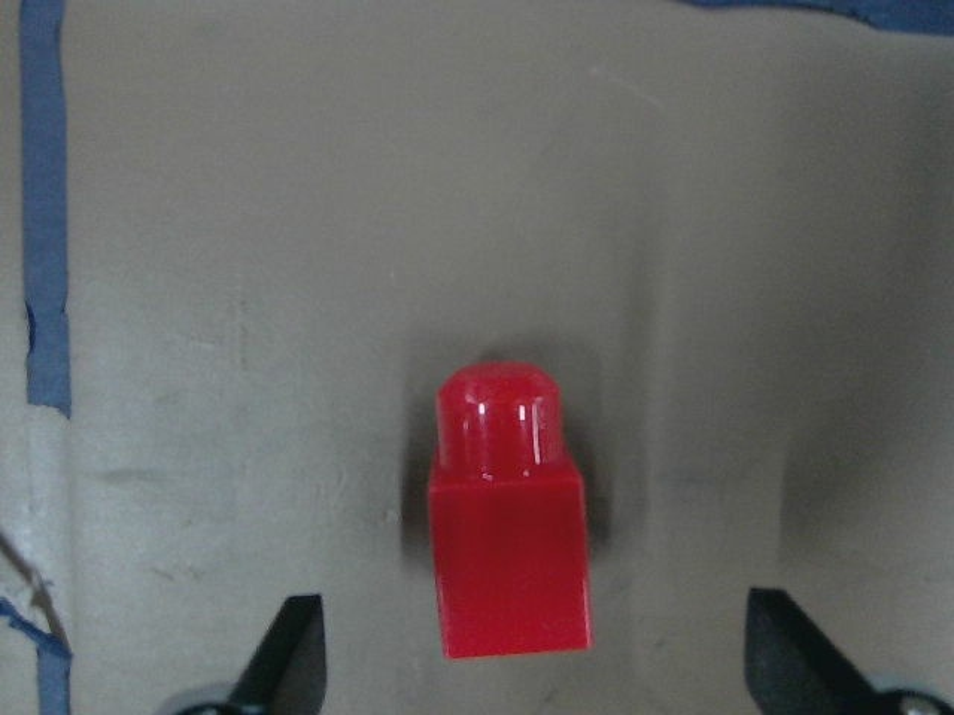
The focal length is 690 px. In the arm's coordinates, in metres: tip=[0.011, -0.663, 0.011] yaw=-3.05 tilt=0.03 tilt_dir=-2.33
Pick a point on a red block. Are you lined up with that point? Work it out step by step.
Red block: at (509, 513)
Going straight down, the gripper lands at: (531, 606)
Offset right in the picture ≈ -0.005 m
Offset up in the picture ≈ 0.029 m
Picture right, in the arm's axes = (cos(yaw), sin(yaw)) = (cos(-3.05), sin(-3.05)) = (-0.996, -0.091)
Picture up, in the arm's axes = (-sin(yaw), cos(yaw)) = (0.091, -0.996)
Move = offset right × picture right + offset up × picture up = -0.005 × (-0.996, -0.091) + 0.029 × (0.091, -0.996) = (0.008, -0.028) m
Target = tip + move = (0.011, -0.663) + (0.008, -0.028) = (0.019, -0.691) m
Distance to move = √(0.008² + (-0.028)²) = 0.029 m
Lined up (within 0.02 m)? 0.029 ≥ 0.02, so no
